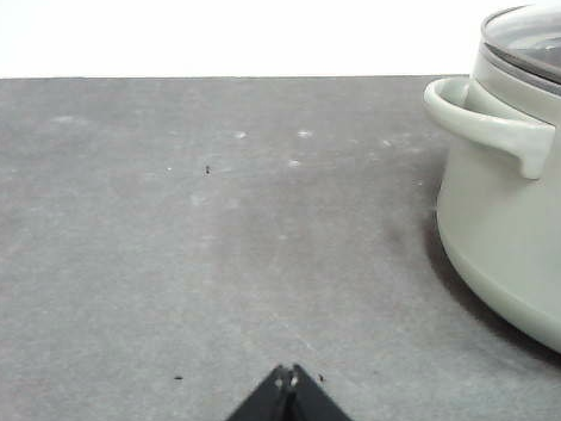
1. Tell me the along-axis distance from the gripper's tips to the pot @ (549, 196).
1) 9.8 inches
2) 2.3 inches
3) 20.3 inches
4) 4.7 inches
4
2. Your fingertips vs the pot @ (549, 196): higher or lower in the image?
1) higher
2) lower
2
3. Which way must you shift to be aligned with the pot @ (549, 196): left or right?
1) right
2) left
1
